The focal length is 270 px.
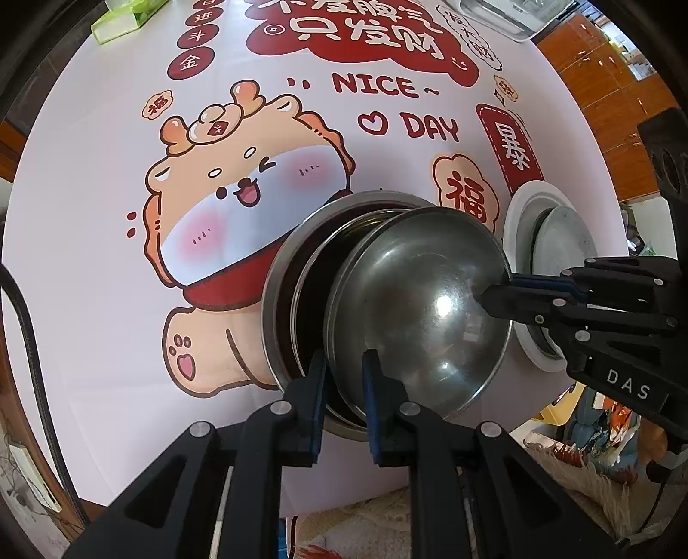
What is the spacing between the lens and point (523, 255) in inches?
8.71

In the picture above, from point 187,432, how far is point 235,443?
0.051ft

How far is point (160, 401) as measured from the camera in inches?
6.27

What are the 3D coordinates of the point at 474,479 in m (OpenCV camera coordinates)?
(0.037, 0.052, 0.053)

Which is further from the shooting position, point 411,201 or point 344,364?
point 411,201

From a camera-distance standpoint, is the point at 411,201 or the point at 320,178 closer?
the point at 411,201

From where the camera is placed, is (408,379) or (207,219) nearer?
(408,379)

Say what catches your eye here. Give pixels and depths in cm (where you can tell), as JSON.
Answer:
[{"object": "green box", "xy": [125, 16]}, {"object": "worktop", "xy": [107, 301]}, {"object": "top bowl", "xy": [421, 310], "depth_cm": 13.3}]

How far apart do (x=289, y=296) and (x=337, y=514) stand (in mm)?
216

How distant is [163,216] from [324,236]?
136mm

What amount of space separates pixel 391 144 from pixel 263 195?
0.398 ft

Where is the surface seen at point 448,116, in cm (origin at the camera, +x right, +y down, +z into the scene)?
(11.6, -19.2, 22.7)

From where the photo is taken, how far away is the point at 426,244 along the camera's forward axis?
0.128 metres

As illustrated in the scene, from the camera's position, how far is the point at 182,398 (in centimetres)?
16.4

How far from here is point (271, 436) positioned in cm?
6.5

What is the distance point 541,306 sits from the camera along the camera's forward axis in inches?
3.87

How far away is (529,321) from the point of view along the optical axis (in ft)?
0.347

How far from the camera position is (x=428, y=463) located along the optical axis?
0.177ft
